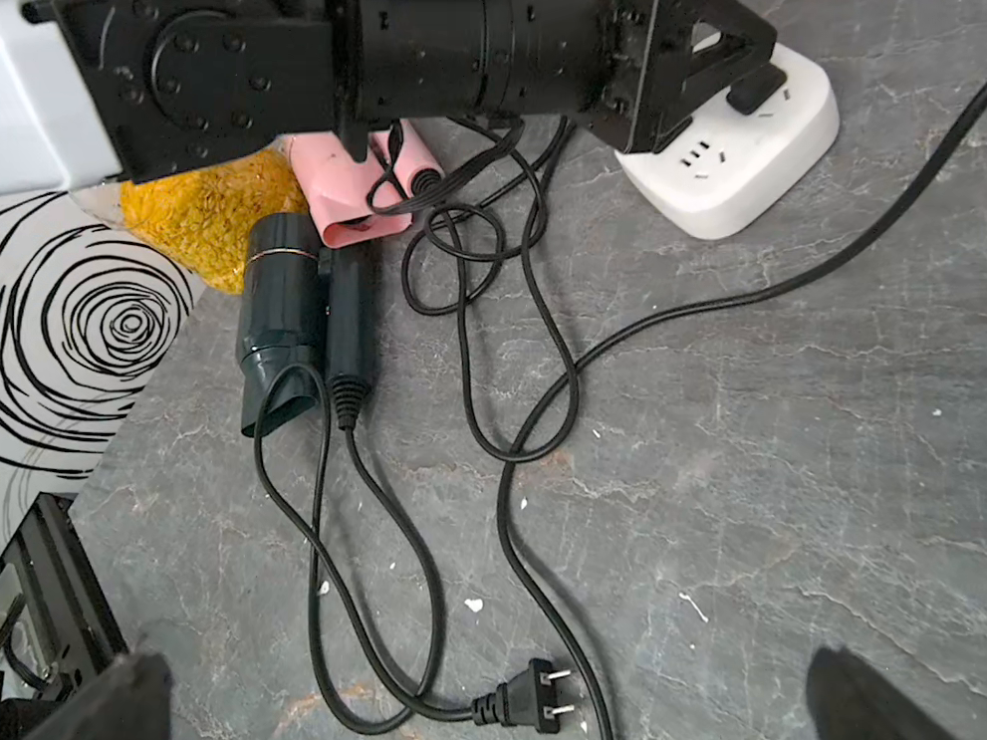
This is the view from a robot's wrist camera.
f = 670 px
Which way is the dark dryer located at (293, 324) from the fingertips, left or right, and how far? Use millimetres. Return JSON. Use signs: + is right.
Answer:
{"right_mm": -145}
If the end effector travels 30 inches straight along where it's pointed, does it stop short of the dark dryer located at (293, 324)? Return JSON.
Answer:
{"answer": false}
